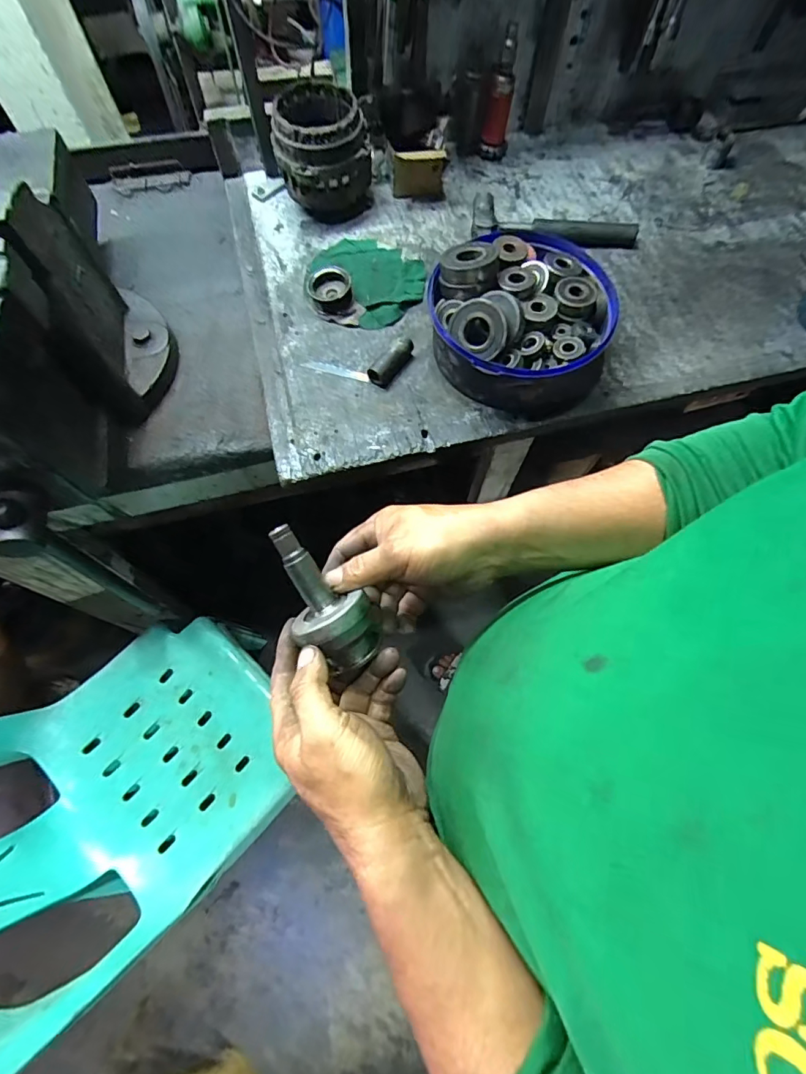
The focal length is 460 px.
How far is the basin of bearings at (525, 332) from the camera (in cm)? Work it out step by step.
Endpoints: (428, 309), (620, 309)
Real size ~ 24.2 cm
Size in pixels = 620 - 428 = 192 px
Depth = focal length * real size / size in pixels = 460 * 24.2 / 192 = 58.0 cm
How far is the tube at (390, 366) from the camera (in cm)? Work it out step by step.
Endpoints: (413, 342), (371, 383)
Real size ~ 7.7 cm
Size in pixels = sqrt((413 - 371)**2 + (383 - 342)**2) = 59 px
Depth = focal length * real size / size in pixels = 460 * 7.7 / 59 = 60.0 cm
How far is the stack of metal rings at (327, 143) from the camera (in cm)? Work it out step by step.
Endpoints: (308, 79), (337, 223)
Real size ~ 21.7 cm
Size in pixels = sqrt((337 - 308)**2 + (223 - 79)**2) = 147 px
Depth = focal length * real size / size in pixels = 460 * 21.7 / 147 = 67.9 cm
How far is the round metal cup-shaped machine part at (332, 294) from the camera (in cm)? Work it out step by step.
Endpoints: (329, 266), (329, 315)
Real size ~ 6.8 cm
Size in pixels = 315 - 266 = 49 px
Depth = focal length * real size / size in pixels = 460 * 6.8 / 49 = 63.8 cm
